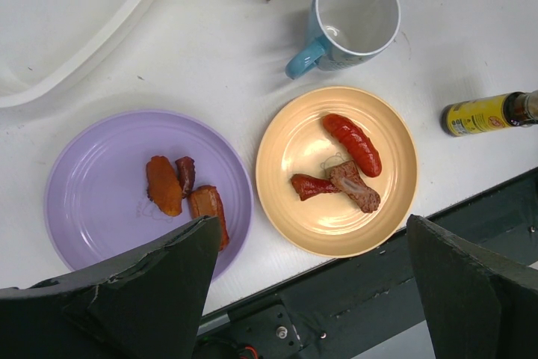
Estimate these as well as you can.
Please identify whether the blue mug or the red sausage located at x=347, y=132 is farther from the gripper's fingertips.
blue mug
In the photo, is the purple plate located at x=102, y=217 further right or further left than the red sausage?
left
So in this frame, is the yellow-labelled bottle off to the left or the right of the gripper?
right
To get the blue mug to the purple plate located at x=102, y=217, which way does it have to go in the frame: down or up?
down
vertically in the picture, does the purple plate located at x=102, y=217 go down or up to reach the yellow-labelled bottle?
up
